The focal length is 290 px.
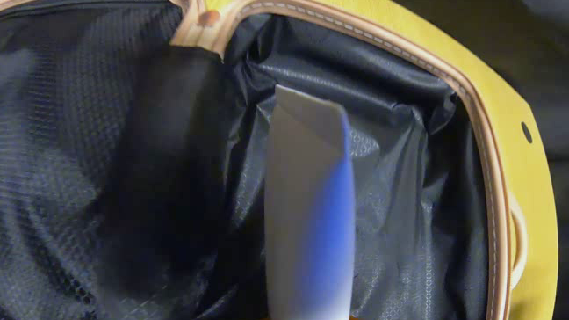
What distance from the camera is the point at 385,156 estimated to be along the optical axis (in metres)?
0.21

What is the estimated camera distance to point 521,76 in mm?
413

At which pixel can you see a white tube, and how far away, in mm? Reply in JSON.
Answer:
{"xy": [308, 234], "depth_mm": 74}

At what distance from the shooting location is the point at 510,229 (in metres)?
0.14

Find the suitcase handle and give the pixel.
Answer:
[521,242]

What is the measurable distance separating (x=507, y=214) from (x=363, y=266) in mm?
113

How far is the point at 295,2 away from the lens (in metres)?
0.16

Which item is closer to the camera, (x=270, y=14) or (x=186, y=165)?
(x=186, y=165)

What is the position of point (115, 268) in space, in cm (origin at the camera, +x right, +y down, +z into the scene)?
(-6.6, 4.3, 8.4)

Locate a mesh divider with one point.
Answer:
(43, 172)

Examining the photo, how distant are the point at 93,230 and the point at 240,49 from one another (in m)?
0.14

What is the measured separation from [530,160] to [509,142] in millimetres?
109

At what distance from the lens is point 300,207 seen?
0.07 meters

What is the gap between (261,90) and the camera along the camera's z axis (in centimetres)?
19.0

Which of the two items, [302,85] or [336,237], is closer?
[336,237]

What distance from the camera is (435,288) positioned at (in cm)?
16.6

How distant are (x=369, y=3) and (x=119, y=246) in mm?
413

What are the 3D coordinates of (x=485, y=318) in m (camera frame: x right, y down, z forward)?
(0.136, 0.117, 0.122)

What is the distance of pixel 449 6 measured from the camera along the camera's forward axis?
320mm

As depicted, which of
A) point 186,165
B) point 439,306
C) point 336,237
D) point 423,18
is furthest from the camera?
point 423,18
